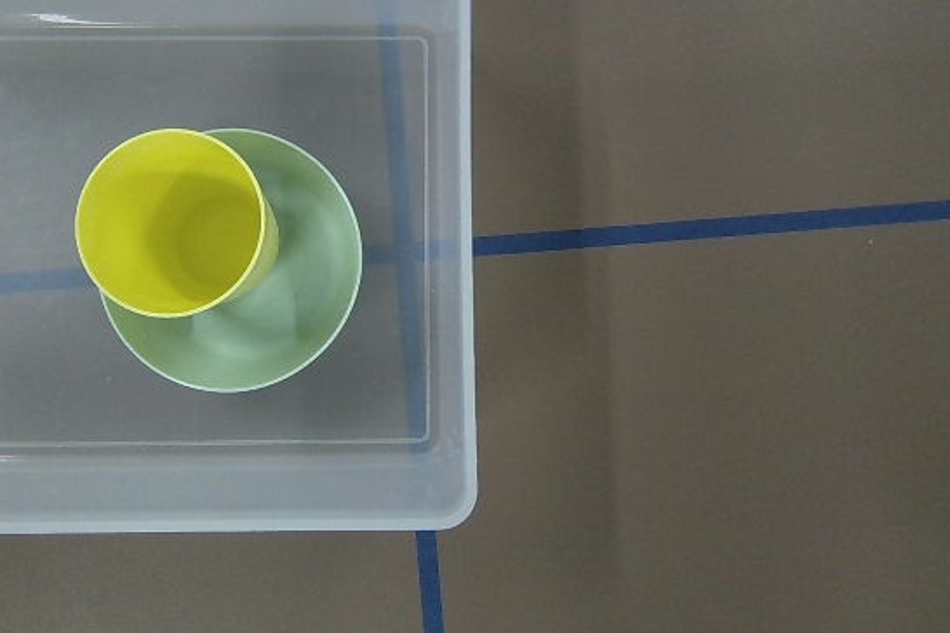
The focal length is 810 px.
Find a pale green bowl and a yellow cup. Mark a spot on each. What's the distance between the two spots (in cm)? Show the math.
Pale green bowl: pixel (244, 345), depth: about 40.7 cm
Yellow cup: pixel (174, 218), depth: about 40.1 cm
Offset in the image plane: about 7.2 cm
Depth offset = 40.7 - 40.1 = 0.6 cm
Distance = sqrt(offset in the image plane^2 + depth offset^2) = sqrt(7.2^2 + 0.6^2) = 7.2 cm
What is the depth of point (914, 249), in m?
0.422
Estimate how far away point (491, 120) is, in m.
0.425
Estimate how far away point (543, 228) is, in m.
0.420
